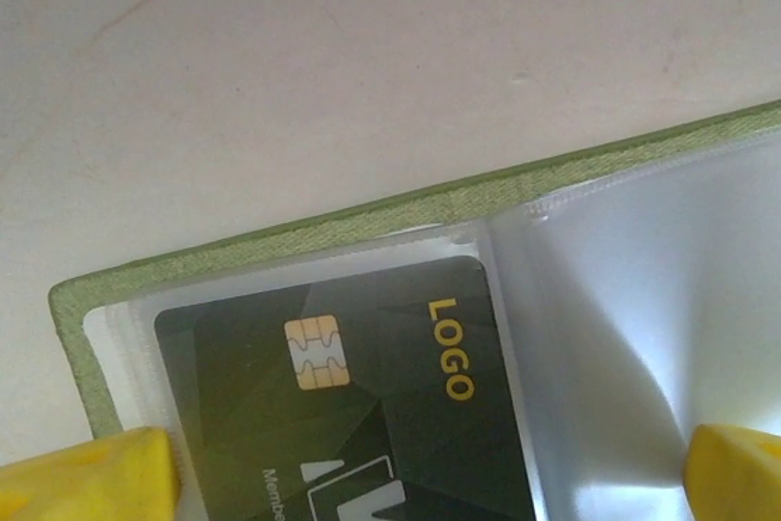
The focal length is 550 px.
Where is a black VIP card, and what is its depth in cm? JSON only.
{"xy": [344, 403], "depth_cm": 9.4}
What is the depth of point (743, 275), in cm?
9.3
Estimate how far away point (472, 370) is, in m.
0.093
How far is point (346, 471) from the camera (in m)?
0.096
